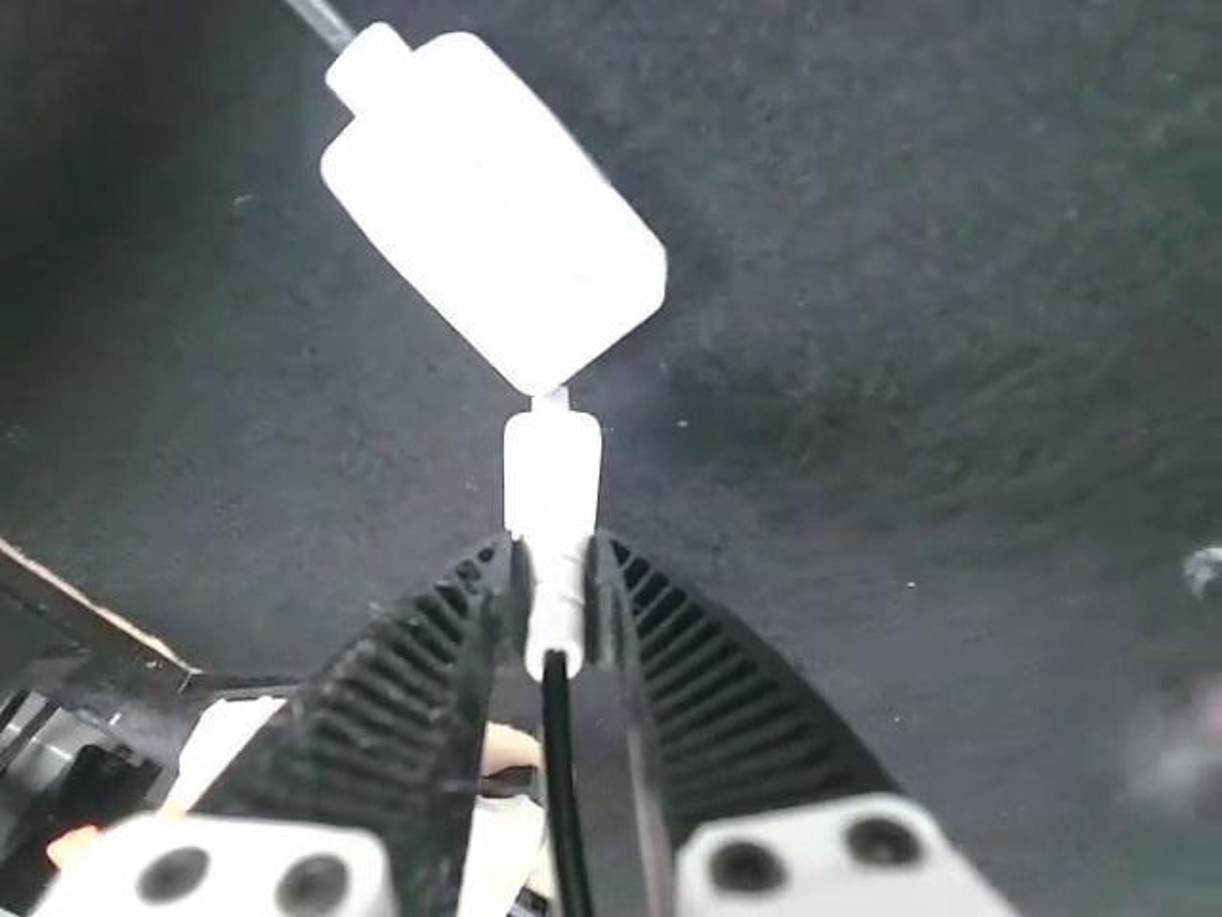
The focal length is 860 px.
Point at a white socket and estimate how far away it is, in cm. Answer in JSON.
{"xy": [493, 230], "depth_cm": 12.4}
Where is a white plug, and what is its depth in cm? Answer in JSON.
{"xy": [550, 480], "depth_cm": 13.2}
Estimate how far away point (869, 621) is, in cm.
18.6
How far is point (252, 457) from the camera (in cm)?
17.8
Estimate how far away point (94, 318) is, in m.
0.163
